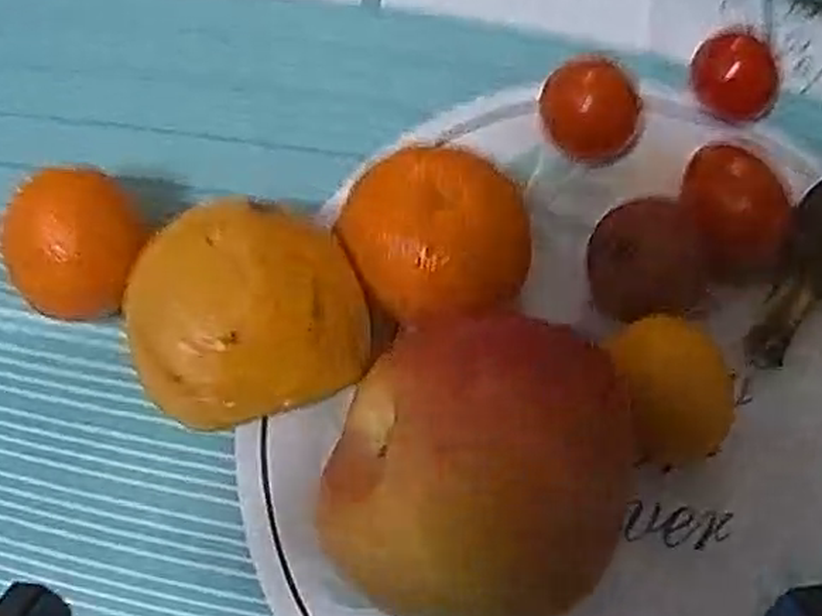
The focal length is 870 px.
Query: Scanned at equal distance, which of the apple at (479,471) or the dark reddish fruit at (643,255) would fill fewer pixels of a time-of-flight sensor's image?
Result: The dark reddish fruit.
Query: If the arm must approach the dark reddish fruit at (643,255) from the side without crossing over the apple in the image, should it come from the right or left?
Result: Right.
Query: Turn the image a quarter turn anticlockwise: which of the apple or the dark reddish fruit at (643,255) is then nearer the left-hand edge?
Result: The dark reddish fruit.
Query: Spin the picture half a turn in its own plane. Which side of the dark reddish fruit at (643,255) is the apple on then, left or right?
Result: Right.
